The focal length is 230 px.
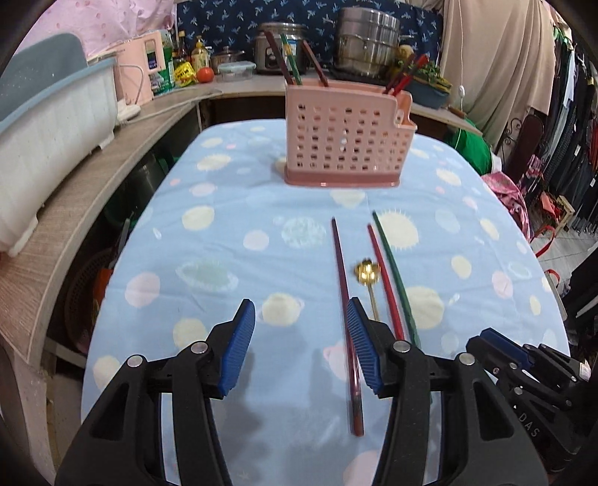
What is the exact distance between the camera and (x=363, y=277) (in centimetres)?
22.6

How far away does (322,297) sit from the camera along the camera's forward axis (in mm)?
217

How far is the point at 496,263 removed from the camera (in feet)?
0.81

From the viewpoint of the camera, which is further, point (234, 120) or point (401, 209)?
point (234, 120)

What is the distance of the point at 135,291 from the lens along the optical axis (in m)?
0.20

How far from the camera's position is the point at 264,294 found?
0.706 ft

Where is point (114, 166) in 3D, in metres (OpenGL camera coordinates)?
(-0.283, 0.115, -0.252)

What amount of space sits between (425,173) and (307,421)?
430 millimetres

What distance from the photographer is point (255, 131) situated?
0.45 m

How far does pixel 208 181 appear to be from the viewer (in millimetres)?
328

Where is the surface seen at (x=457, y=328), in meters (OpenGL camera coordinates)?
(0.169, -0.091, -0.191)

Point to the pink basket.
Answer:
(345, 140)

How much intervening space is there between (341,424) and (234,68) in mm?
1005

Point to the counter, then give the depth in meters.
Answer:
(224, 232), 0.263 meters

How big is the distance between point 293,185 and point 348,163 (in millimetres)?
85

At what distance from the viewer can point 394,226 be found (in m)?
0.28

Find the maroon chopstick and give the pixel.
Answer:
(345, 318)

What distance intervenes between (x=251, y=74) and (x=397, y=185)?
0.78 metres

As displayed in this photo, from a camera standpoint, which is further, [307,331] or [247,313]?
[307,331]

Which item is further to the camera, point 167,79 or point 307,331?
point 167,79
